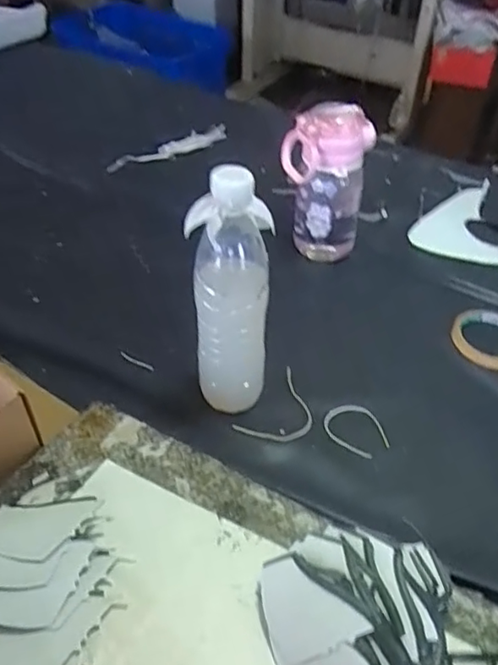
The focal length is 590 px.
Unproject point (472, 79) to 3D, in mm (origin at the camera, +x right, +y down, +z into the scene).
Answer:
(858, -950, 2374)

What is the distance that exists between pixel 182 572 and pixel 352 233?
1.723ft

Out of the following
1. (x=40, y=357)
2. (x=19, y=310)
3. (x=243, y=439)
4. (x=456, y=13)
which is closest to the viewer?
(x=243, y=439)

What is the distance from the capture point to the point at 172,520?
47.0 cm

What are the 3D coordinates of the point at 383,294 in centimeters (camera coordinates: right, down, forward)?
(17.3, -4.7, 76.1)

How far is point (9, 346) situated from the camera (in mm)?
680

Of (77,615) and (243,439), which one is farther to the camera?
(243,439)

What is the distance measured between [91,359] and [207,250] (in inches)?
8.81

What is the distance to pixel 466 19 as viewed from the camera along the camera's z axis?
7.701 ft

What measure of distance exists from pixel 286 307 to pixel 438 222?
0.276 metres

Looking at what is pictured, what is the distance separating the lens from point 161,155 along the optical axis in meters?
1.011

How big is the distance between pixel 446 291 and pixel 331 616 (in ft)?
1.678

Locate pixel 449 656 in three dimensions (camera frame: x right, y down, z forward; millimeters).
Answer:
(142, 229, 385)

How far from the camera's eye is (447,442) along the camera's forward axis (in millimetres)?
555

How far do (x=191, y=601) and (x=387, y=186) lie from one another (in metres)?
0.725

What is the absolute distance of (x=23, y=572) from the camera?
0.403 metres

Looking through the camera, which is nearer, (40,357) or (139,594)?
(139,594)

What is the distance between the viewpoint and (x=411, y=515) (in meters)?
0.493

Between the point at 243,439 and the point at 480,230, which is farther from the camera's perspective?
the point at 480,230

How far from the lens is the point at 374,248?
2.726 ft

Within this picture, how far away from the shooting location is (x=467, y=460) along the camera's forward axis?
1.762ft

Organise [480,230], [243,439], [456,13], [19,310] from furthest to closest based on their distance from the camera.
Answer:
1. [456,13]
2. [480,230]
3. [19,310]
4. [243,439]

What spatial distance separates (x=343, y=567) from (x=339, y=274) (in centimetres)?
47.0
